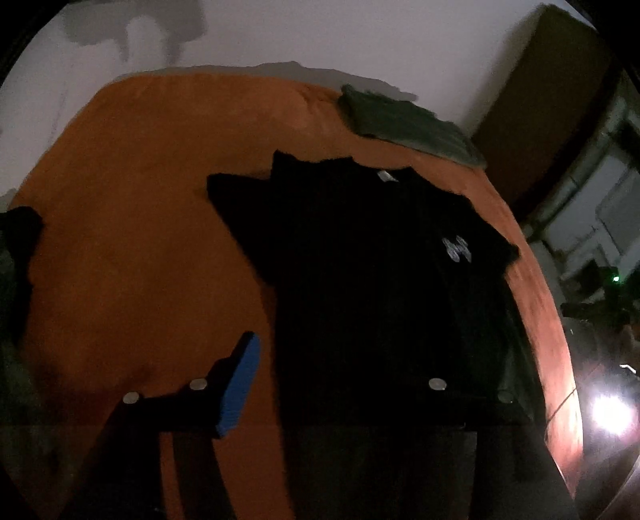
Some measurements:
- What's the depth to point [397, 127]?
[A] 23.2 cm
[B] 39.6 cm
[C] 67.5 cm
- C
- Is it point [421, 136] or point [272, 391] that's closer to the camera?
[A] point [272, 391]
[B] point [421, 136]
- A
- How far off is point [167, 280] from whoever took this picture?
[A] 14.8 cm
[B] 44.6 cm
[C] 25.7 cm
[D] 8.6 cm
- C
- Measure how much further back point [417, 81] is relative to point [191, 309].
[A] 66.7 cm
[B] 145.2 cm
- A
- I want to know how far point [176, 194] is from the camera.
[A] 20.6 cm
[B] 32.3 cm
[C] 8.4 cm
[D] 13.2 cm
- B
